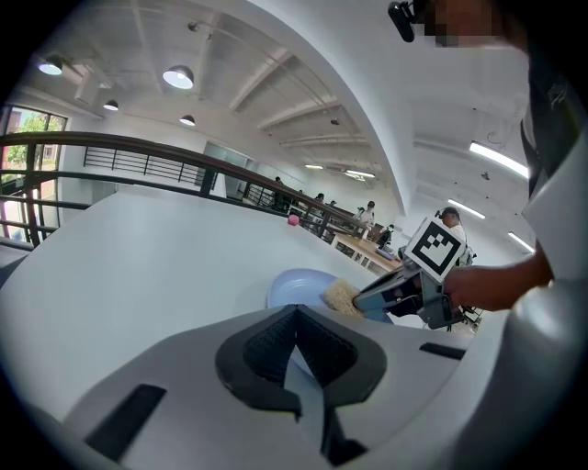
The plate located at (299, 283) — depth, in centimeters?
Approx. 28.7 cm

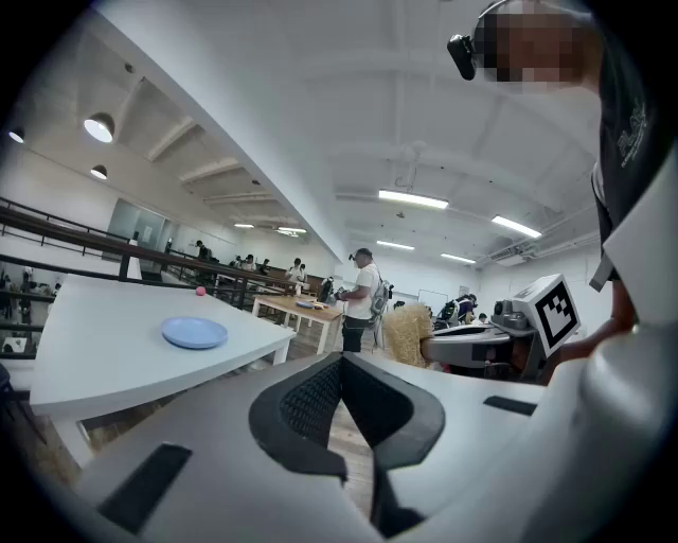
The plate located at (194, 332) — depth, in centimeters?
Approx. 46.6 cm

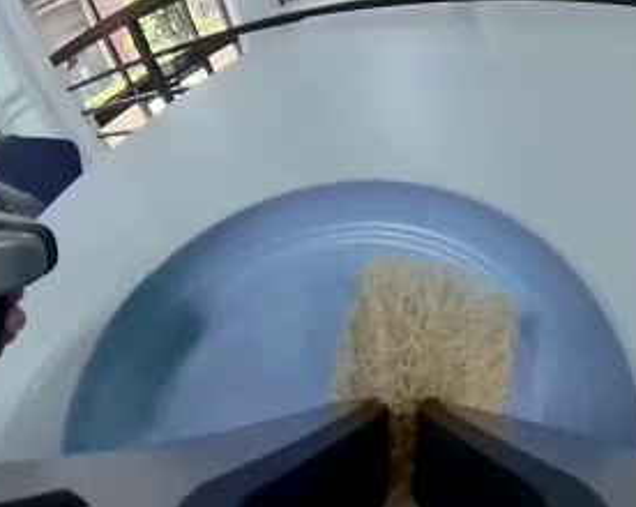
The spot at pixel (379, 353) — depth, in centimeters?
Approx. 11.3 cm

